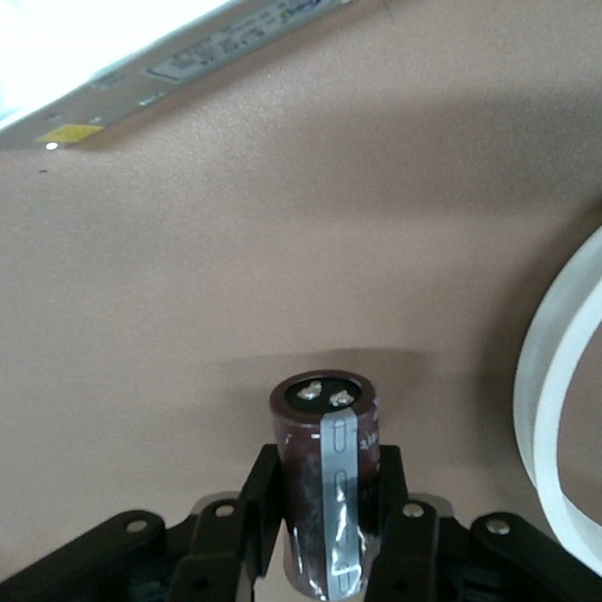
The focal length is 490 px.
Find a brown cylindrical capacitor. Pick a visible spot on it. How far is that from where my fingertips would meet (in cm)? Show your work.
Where the fingertips would meet: pixel (329, 489), depth ≈ 16.4 cm
Brown cylindrical capacitor: pixel (324, 408), depth ≈ 12.6 cm
Ahead = object depth - fingertip depth = 12.6 - 16.4 = -3.8 cm
Right of the fingertips ≈ 0.1 cm
Down from the fingertips ≈ -3.6 cm
Total distance = sqrt(ahead^2 + right^2 + down^2) = sqrt((-3.8)^2 + 0.1^2 + (-3.6)^2) = 5.2 cm
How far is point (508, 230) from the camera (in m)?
0.15
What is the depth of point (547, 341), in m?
0.14
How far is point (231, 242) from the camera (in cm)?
15.4
